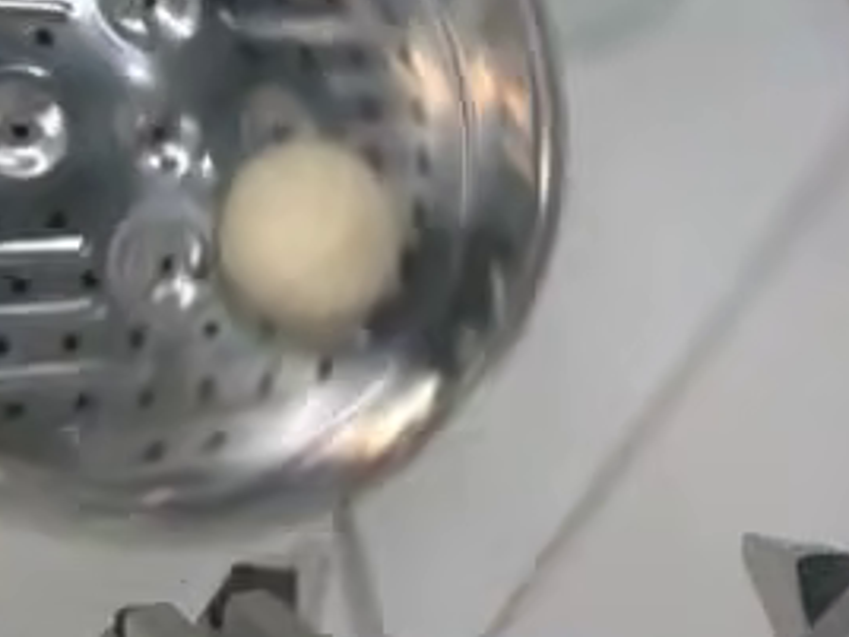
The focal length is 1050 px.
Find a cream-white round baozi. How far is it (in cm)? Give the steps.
Pixel: (308, 229)
Opposite edges: (236, 177), (381, 296)
Apparent size = √((381 - 236)² + (296 - 177)²) = 188 px
True size ≈ 7.4 cm
Depth = focal length · true size / apparent size = 1050 · 7.4 / 188 = 41.3 cm
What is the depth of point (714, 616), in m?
0.573
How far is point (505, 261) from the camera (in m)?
0.431
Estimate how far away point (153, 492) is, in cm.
39.2
